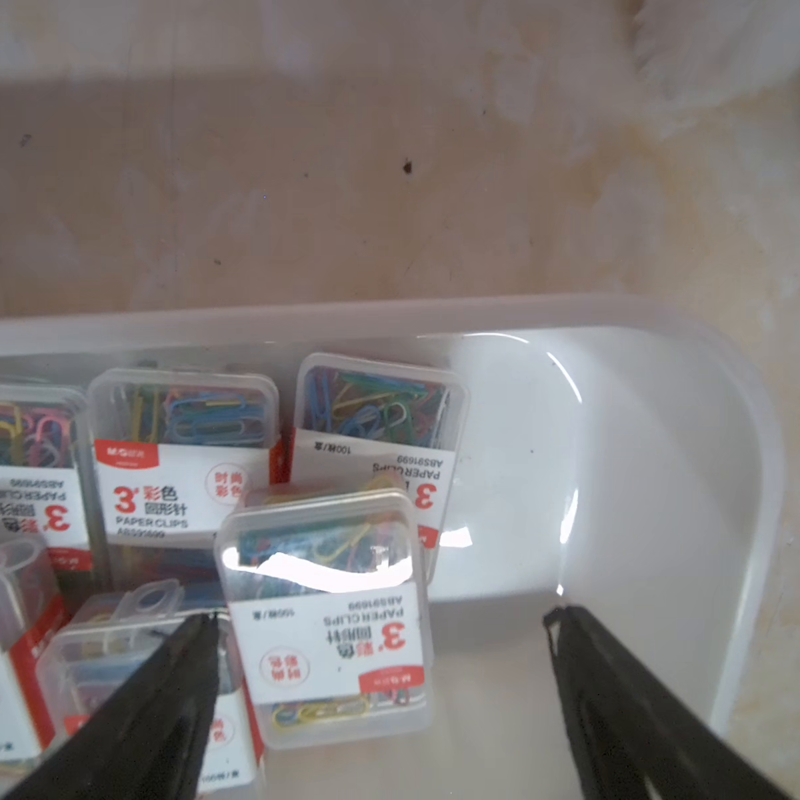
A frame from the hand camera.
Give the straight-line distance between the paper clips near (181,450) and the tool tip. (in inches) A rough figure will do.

3 inches

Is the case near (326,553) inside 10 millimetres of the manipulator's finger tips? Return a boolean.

false

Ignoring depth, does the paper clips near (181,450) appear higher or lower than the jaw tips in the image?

higher

